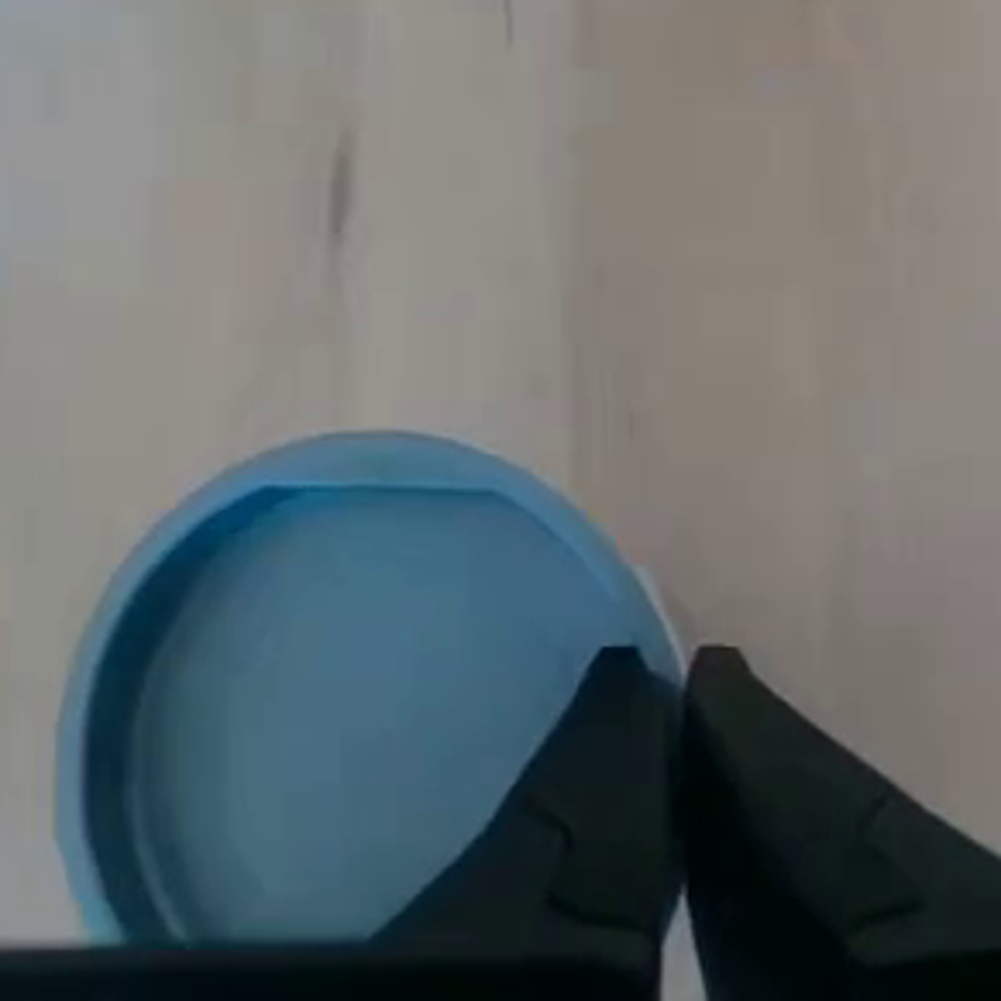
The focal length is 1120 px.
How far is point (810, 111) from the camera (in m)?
0.21
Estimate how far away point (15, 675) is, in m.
0.24
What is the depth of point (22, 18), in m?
0.26
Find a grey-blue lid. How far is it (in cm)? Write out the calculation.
Location: (366, 607)
Opposite edges: (72, 885), (554, 491)
Size in pixels = sqrt((554 - 72)^2 + (885 - 491)^2) = 623 px
Real size: about 6.4 cm
Depth = focal length * real size / size in pixels = 1120 * 6.4 / 623 = 11.5 cm
